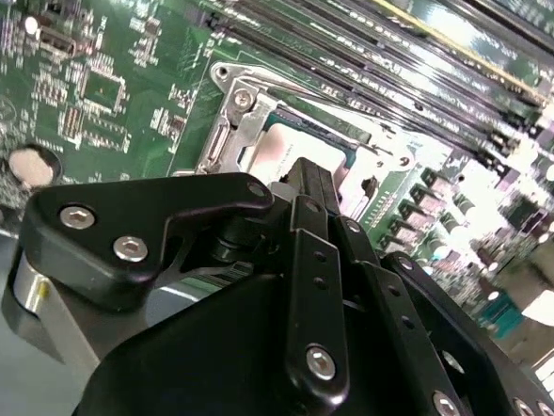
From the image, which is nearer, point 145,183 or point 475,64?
point 145,183

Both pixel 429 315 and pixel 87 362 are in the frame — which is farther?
pixel 429 315

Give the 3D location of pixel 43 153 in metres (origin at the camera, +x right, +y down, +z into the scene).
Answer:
(-0.111, -0.026, 0.176)

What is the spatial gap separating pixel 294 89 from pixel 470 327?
113mm

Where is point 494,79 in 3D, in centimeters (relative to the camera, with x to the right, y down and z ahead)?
(9.5, -5.6, 15.9)

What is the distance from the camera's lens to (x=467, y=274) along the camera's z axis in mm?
215

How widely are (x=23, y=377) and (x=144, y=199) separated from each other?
0.242 metres

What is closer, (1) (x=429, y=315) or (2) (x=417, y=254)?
(1) (x=429, y=315)

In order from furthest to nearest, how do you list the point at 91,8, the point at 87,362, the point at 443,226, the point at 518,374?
1. the point at 443,226
2. the point at 91,8
3. the point at 518,374
4. the point at 87,362

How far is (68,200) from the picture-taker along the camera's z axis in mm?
76

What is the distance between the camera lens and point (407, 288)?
11.3 centimetres

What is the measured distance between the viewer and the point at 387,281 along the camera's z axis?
0.099m

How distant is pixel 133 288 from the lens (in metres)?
0.070

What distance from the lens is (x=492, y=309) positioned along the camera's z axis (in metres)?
0.225

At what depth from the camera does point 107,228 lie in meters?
0.075

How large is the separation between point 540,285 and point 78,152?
24.0 centimetres

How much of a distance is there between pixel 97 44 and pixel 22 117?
0.172 ft

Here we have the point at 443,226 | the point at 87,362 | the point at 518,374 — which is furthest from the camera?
the point at 443,226

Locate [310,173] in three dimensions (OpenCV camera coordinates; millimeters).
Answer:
(14, -14, 153)

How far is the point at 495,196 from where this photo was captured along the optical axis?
190 mm

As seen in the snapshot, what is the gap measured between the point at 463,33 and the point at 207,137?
119 millimetres

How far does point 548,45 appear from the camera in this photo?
14.6cm

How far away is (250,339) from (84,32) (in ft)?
0.484
